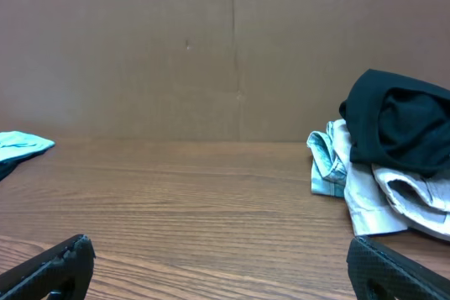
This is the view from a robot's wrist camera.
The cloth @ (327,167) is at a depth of 17 in.
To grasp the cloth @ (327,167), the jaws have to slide right.
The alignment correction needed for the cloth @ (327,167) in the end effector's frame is 6 in to the right and 5 in down.
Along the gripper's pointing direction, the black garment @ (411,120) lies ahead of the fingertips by 10 in.
